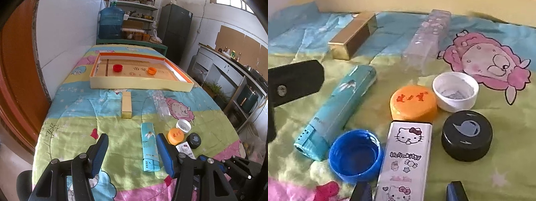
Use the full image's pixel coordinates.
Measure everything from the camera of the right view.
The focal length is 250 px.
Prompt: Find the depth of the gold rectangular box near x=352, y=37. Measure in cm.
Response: 20.7 centimeters.

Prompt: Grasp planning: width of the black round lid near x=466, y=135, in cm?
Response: 3.0 centimeters.

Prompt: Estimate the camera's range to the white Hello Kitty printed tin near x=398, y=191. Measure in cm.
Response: 11.9 centimeters.

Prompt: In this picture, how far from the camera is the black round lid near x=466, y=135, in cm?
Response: 13.6 centimeters.

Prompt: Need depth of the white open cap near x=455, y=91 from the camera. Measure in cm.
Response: 16.6 centimeters.

